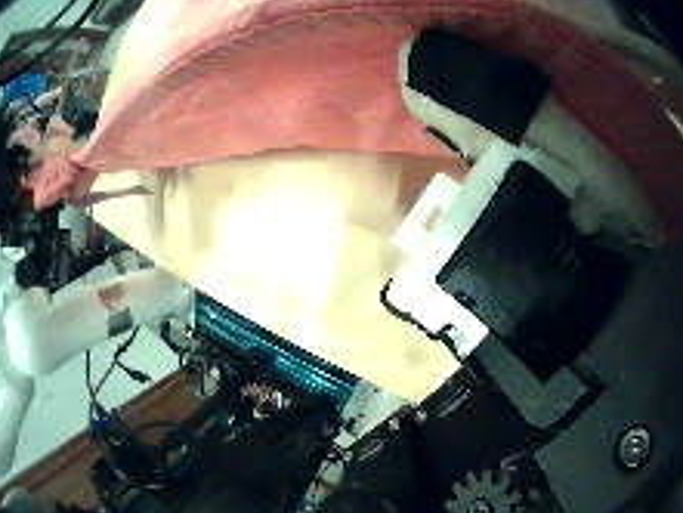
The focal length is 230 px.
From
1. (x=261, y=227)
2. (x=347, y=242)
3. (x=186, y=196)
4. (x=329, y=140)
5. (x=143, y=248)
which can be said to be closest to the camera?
(x=329, y=140)

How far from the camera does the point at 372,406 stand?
0.838ft

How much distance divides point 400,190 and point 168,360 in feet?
6.271

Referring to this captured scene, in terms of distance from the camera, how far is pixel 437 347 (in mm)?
209

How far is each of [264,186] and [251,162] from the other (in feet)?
0.110

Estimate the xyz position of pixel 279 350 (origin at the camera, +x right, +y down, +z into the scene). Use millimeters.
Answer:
(-95, 144, 332)

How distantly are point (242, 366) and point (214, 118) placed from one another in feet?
1.247

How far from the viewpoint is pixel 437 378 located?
213 mm

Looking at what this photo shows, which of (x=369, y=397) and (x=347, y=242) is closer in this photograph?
(x=347, y=242)

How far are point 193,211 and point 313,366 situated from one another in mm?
280

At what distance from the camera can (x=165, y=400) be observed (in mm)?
1081

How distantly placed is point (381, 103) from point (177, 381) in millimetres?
1863

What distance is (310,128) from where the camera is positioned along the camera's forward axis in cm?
19.5

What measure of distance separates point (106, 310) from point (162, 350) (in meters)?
1.671

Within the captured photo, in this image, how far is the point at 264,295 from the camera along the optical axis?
0.870 ft

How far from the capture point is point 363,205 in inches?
8.40

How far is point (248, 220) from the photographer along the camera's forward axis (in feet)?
0.837

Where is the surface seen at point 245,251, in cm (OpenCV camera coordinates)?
(-11.3, -0.8, 26.4)

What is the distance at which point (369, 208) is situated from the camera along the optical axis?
21.2cm

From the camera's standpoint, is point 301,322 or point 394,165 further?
point 301,322

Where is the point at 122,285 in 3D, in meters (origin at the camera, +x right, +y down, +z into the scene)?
(-0.340, 0.034, 0.268)

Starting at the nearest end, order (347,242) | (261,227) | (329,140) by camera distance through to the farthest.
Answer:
(329,140) → (347,242) → (261,227)

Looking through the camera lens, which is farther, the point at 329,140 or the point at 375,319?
the point at 375,319
